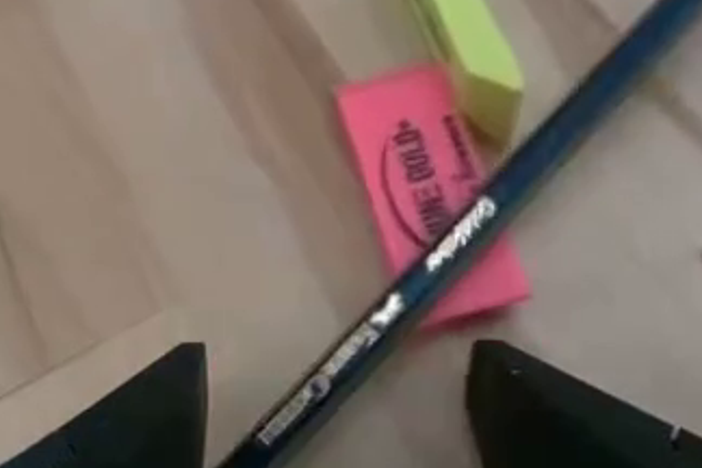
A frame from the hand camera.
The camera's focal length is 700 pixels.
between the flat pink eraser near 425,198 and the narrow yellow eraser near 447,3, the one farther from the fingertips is the narrow yellow eraser.
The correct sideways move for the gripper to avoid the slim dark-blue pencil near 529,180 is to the left.
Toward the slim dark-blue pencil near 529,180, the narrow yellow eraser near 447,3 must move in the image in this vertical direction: down.
